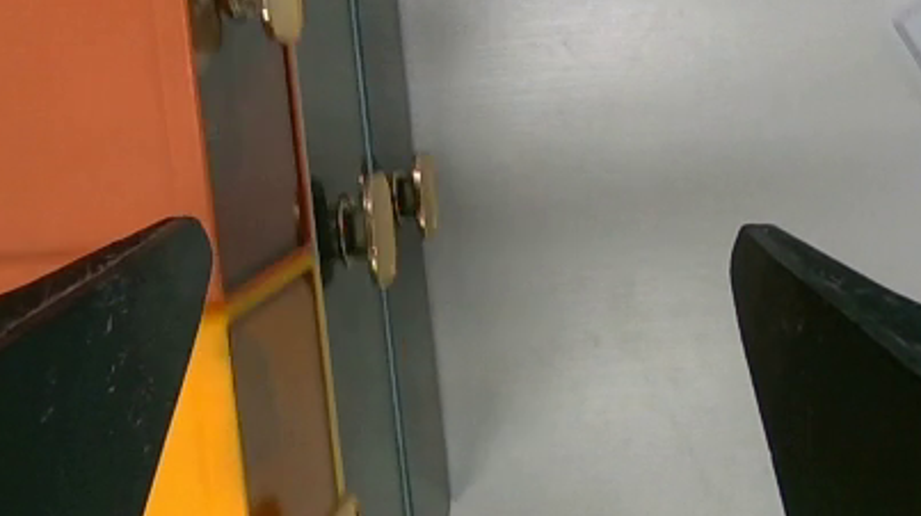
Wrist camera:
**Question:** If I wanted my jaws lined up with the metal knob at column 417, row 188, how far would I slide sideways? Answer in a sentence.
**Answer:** It's 3.2 centimeters left.

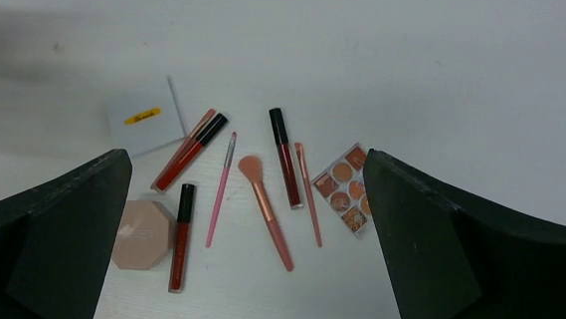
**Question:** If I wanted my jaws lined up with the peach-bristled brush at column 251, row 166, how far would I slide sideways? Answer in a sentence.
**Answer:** It's 0.6 centimeters right.

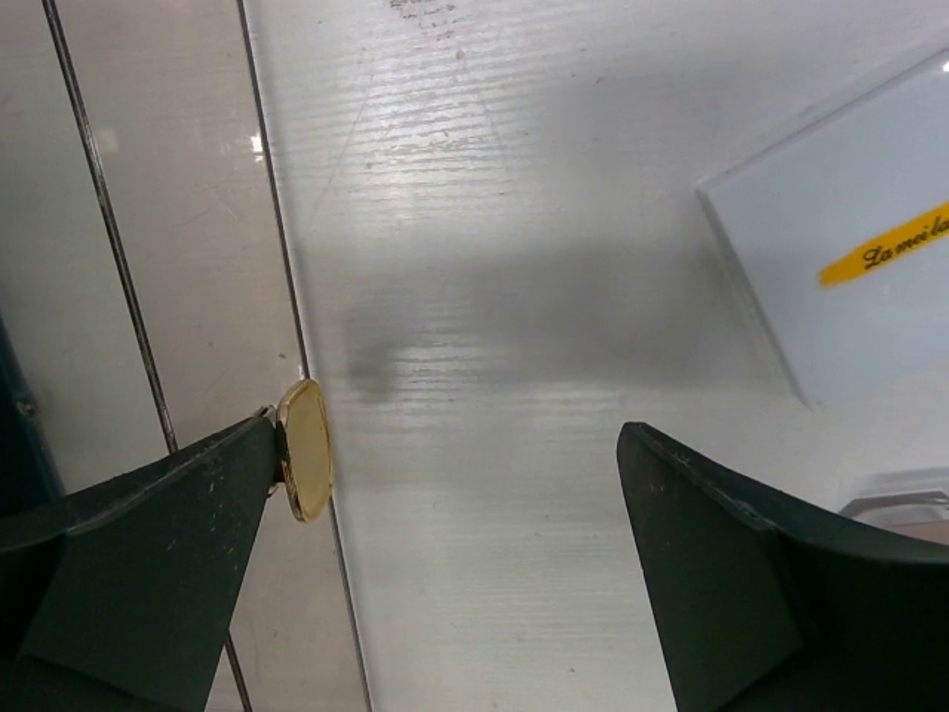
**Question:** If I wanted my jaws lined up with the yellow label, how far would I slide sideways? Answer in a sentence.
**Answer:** It's 12.9 centimeters right.

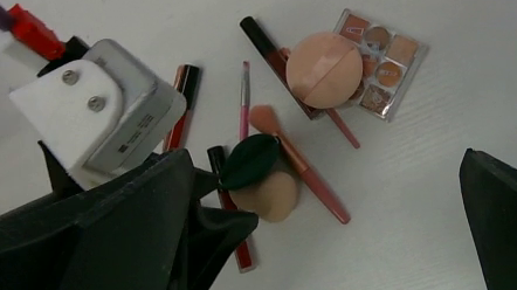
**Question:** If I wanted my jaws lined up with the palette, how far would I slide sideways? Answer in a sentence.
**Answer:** It's 5.1 centimeters right.

